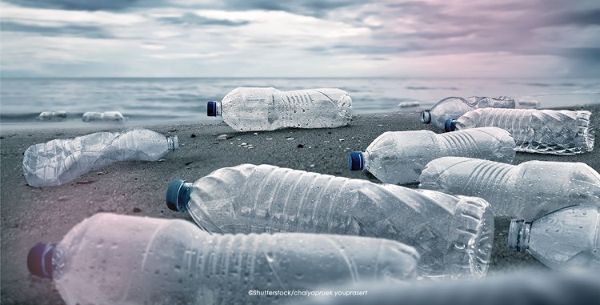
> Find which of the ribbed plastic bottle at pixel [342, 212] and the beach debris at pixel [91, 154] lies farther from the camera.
beach debris
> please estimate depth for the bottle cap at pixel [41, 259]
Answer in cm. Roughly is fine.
69
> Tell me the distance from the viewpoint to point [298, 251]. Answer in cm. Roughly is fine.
68
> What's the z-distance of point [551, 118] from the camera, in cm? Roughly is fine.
135
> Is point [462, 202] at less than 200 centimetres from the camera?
Yes
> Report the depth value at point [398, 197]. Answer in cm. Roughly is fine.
82
